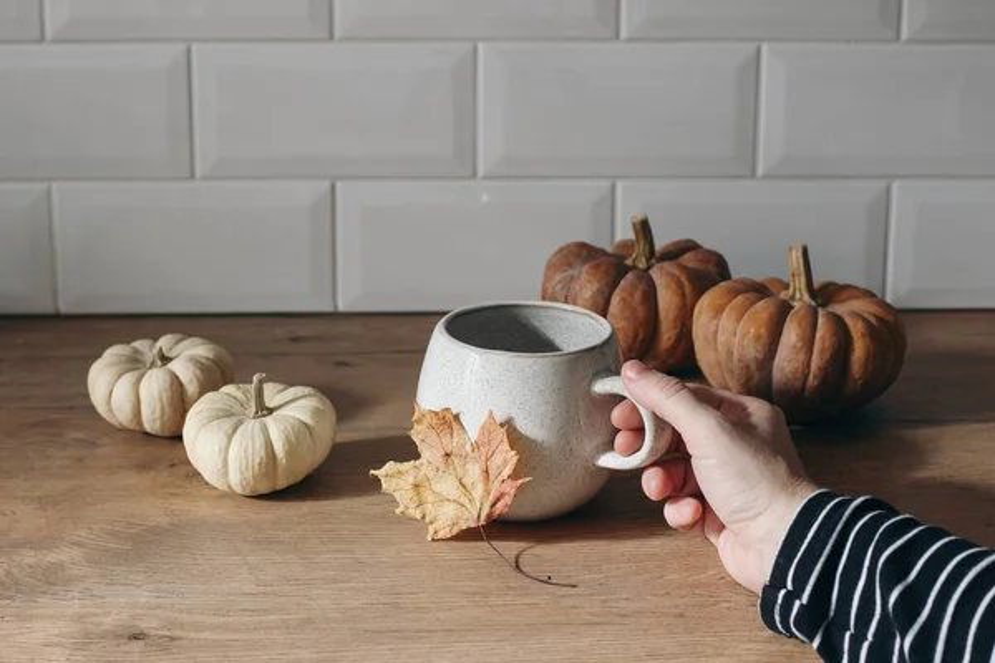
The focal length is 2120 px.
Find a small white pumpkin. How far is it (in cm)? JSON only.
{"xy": [259, 435], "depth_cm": 107.1}
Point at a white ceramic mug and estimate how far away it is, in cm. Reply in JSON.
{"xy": [539, 395], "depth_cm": 101.7}
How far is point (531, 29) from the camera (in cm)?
136.7
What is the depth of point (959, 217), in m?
1.415
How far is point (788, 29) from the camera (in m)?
1.376
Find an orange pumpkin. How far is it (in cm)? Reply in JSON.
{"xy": [800, 342], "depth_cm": 116.1}
